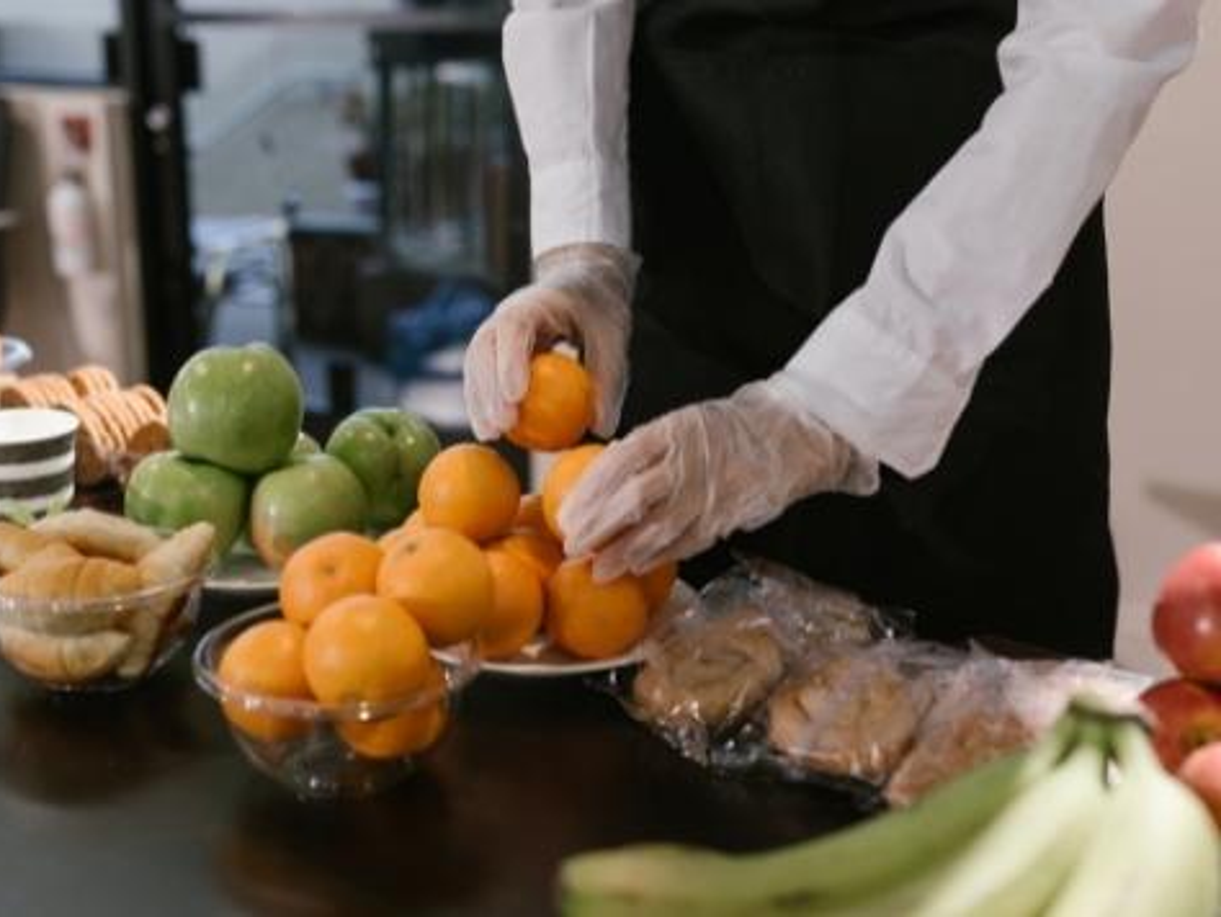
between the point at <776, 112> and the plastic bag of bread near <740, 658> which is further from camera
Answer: the point at <776, 112>
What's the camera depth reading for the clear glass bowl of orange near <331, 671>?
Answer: 1.45 m
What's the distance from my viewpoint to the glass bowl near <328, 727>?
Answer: 1.48 m
